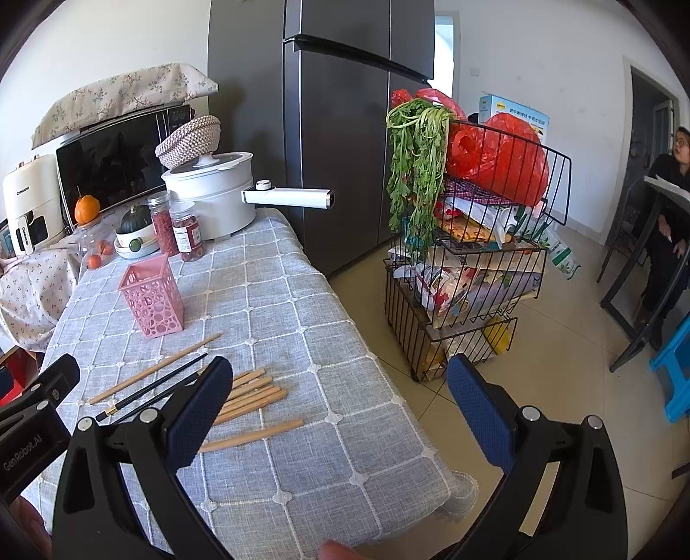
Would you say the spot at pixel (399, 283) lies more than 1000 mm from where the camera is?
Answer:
no
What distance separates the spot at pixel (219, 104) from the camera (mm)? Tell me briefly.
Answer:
About 777 mm from the camera.
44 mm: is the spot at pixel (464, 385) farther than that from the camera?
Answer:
yes
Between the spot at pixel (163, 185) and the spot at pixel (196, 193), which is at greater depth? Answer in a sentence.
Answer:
It would be the spot at pixel (163, 185).
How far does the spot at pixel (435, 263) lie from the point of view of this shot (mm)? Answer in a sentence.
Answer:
It's 459 mm away.
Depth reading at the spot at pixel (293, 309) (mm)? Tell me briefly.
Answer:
Looks like 397 mm.
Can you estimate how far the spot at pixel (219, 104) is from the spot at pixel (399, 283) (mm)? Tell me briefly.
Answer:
Roughly 942 mm.
